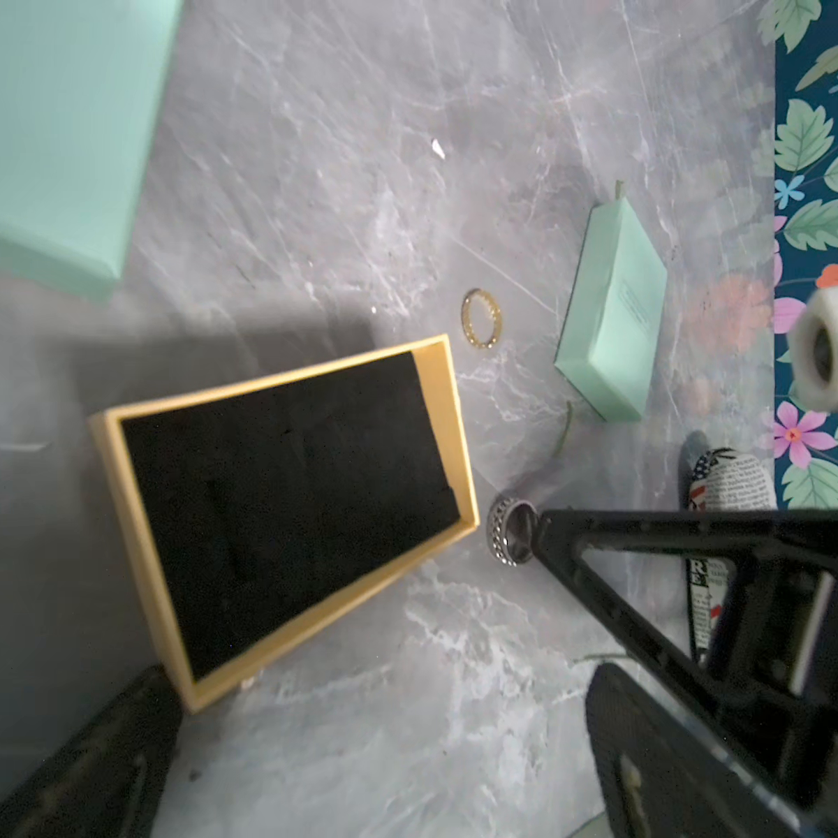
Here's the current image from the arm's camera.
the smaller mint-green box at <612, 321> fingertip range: 6.4 in
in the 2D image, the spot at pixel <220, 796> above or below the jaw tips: below
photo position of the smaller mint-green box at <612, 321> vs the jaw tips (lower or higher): higher
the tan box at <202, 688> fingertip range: 1.4 in
